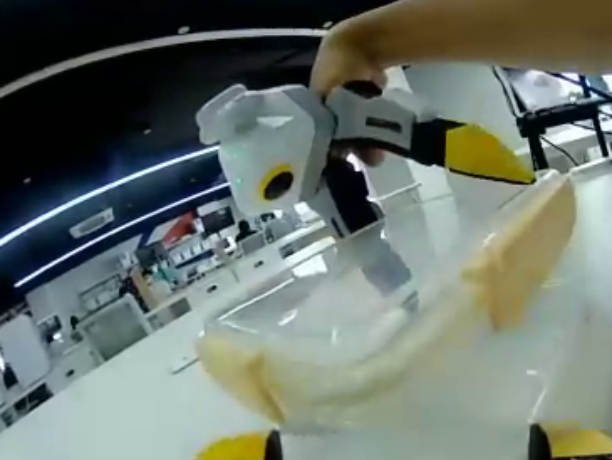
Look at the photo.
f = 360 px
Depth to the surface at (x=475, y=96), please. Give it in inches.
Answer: 162.6in
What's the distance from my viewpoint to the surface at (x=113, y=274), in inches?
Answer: 237.9in
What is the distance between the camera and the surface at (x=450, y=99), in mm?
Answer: 4440mm
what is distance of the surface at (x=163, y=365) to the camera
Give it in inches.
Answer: 19.7in
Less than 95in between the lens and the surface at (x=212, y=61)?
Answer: Nope
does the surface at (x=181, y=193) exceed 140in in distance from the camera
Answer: Yep
